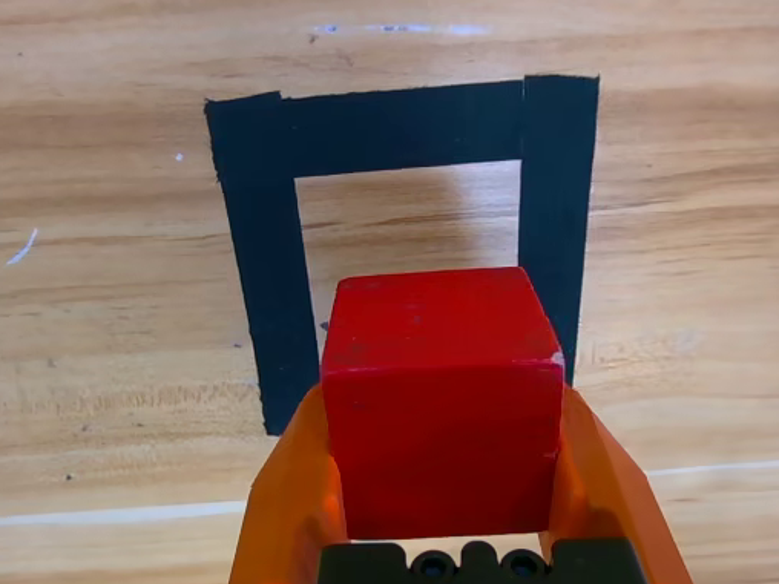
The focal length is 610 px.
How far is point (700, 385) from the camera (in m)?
0.201
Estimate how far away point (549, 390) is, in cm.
10.6
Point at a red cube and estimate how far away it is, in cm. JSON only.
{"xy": [443, 368], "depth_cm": 10.3}
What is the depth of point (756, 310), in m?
0.188
